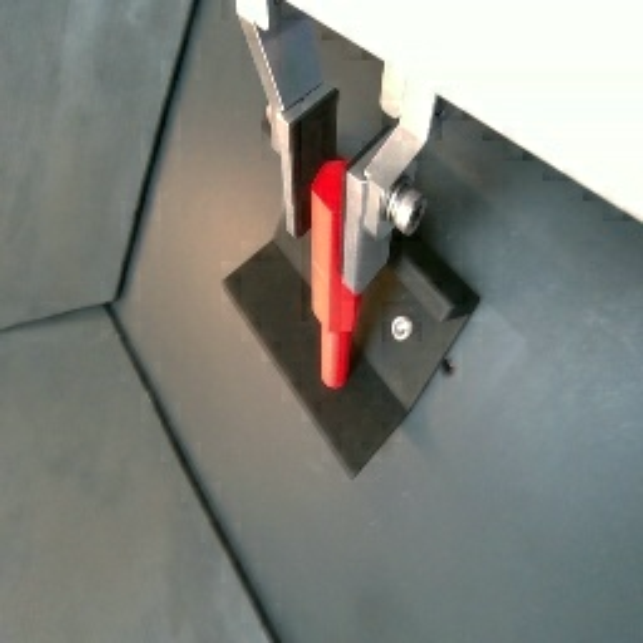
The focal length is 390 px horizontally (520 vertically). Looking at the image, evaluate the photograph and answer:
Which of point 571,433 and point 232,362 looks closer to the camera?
point 571,433

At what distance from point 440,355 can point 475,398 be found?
2.3 centimetres

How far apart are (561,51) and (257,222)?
0.232 metres

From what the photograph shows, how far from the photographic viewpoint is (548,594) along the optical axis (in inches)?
7.09

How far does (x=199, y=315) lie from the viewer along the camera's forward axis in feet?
1.045

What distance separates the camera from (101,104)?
0.316 m

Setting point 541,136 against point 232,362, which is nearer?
point 541,136

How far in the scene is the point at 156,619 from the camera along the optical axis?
0.290 m

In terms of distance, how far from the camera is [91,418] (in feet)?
1.161

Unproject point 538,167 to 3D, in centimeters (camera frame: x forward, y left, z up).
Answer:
(17.2, -10.0, 5.1)

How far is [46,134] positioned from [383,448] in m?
0.329

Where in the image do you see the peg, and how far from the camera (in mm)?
(332, 302), 166 mm

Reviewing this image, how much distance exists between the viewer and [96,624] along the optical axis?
0.291 meters

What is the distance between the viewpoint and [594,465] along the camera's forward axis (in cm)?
16.7

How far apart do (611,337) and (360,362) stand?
0.115 meters

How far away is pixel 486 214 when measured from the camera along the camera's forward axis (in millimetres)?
187

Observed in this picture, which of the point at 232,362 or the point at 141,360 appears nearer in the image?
the point at 232,362

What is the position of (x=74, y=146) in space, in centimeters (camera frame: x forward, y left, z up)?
(32.8, 20.3, 11.0)
